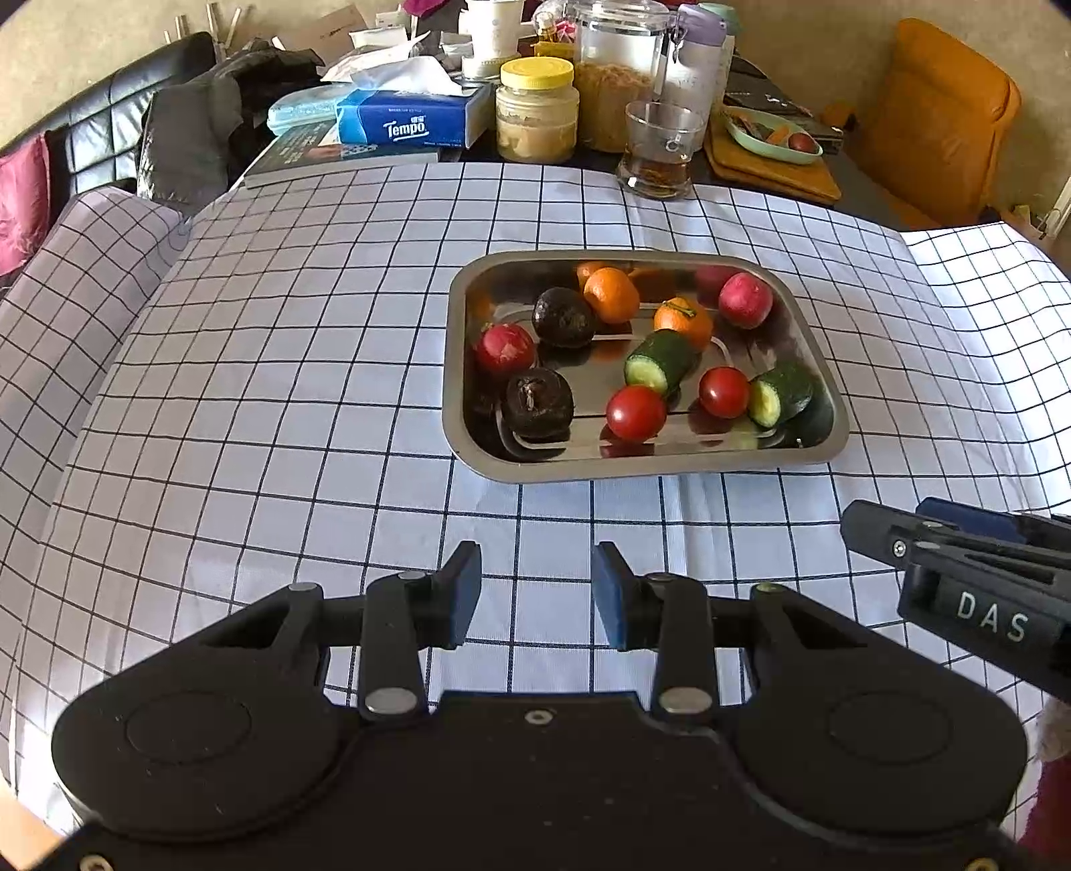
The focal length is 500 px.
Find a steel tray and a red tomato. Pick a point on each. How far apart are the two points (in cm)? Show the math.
Steel tray: pixel (496, 289), depth ≈ 34.8 cm
Red tomato: pixel (634, 409), depth ≈ 28.7 cm
Difference across the image ≈ 12.5 cm
Depth difference = 34.8 - 28.7 = 6.1 cm
Total distance = √(difference across the image² + depth difference²) = √(12.5² + 6.1²) = 13.9 cm
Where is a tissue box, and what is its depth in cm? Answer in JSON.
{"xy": [369, 116], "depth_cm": 44.9}
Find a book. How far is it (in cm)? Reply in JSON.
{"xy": [310, 149], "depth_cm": 48.9}
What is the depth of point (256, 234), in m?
0.422
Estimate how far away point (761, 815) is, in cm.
3.8
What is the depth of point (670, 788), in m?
0.044
